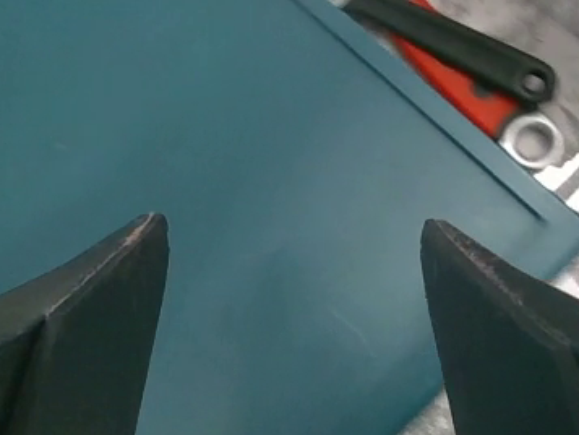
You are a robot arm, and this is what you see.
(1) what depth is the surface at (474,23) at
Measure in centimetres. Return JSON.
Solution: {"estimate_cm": 37.6}
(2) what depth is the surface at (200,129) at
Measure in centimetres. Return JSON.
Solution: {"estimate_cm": 23.8}
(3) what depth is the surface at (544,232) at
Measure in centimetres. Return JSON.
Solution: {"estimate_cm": 20.0}
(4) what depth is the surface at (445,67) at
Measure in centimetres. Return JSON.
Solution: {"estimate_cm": 35.5}
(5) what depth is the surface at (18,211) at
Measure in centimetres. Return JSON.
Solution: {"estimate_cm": 25.3}
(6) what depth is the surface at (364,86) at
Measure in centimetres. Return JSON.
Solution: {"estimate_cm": 22.3}
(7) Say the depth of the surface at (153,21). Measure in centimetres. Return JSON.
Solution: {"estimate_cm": 24.9}
